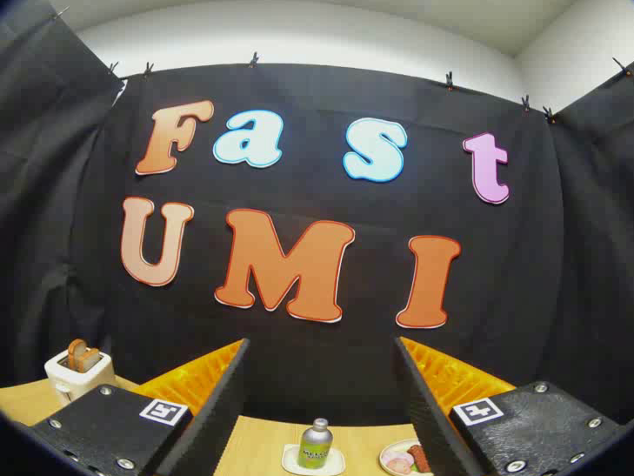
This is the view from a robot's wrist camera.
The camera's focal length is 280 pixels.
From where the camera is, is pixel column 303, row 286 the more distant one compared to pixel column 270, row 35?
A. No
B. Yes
A.

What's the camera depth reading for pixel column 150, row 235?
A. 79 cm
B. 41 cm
A.

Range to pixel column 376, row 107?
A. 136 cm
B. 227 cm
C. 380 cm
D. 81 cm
D.

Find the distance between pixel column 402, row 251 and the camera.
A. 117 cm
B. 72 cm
B.

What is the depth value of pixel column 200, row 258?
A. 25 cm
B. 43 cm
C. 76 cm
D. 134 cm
C.

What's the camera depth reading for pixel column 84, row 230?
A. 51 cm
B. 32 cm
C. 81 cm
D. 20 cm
C.

